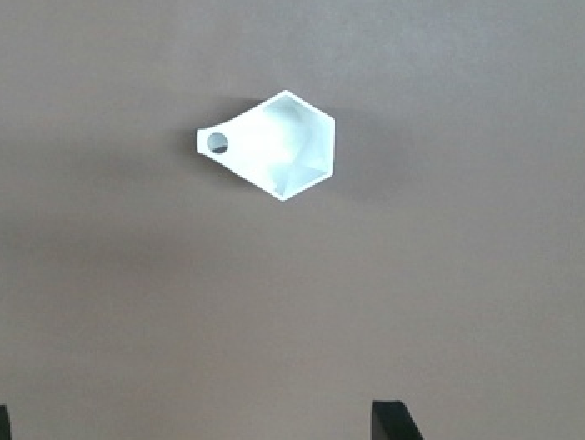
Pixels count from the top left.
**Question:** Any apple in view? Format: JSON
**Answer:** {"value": false}

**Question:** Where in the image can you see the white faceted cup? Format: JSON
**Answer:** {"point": [275, 149]}

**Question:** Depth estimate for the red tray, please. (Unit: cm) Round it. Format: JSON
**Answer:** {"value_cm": null}

